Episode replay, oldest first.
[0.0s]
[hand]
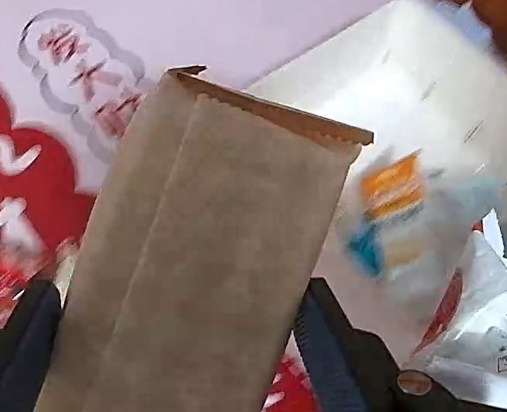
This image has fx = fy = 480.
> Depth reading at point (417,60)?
approximately 435 millimetres
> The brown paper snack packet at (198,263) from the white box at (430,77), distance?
approximately 401 millimetres
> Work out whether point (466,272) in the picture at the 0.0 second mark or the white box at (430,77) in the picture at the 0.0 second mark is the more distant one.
the white box at (430,77) in the picture at the 0.0 second mark
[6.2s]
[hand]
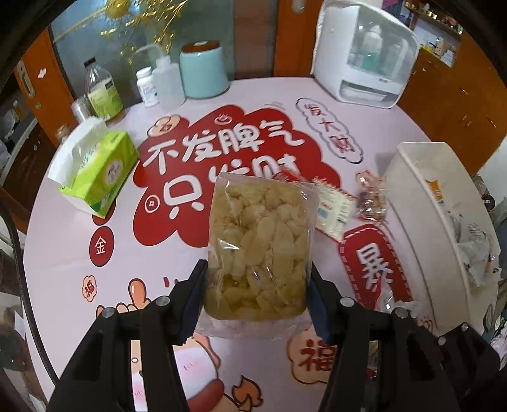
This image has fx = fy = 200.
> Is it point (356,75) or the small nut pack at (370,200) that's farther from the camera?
point (356,75)
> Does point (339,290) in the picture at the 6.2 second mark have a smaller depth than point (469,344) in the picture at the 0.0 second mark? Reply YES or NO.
NO
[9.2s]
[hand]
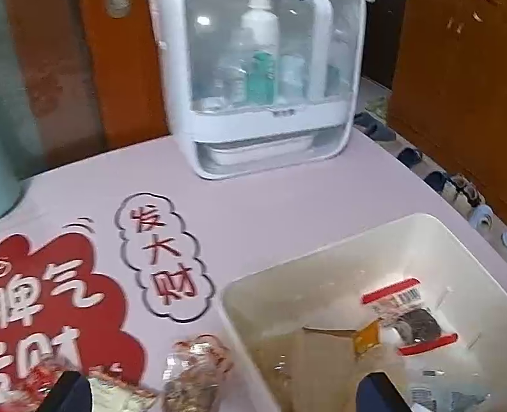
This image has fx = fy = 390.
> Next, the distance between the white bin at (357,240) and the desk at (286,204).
approximately 178 millimetres
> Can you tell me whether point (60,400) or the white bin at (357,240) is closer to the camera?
point (60,400)
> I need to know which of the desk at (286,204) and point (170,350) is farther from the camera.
the desk at (286,204)
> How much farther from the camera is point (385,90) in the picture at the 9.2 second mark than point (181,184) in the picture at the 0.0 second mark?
2647 millimetres
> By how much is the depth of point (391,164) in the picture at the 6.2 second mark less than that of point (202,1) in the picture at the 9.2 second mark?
172 millimetres
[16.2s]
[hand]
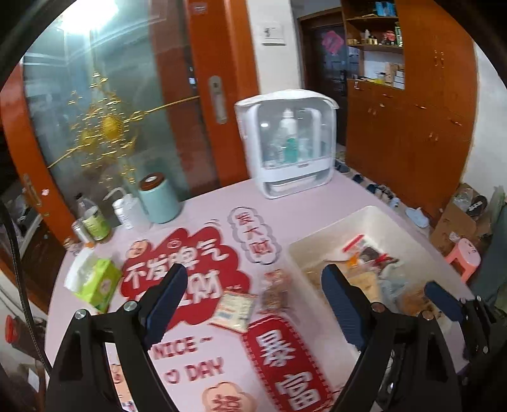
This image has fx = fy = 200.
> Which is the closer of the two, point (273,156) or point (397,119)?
point (273,156)
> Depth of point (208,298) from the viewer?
approximately 370 millimetres
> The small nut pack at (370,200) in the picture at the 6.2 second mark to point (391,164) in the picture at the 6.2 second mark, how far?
approximately 79 millimetres
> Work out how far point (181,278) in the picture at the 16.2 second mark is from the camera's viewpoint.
approximately 104 millimetres
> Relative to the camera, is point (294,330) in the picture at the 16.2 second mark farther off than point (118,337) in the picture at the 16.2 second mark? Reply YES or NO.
YES
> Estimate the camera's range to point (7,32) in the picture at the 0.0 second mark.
approximately 426 millimetres
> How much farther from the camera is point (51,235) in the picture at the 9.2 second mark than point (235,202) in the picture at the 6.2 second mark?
356 millimetres
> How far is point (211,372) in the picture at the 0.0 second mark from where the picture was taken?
approximately 109 millimetres
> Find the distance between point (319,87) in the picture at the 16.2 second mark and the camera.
approximately 2530 millimetres
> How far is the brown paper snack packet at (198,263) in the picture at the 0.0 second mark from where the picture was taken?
approximately 108 millimetres
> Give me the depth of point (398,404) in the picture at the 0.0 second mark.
approximately 79 millimetres
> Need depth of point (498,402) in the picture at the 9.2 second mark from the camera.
approximately 264 millimetres
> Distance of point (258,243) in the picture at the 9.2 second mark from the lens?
approximately 468 millimetres
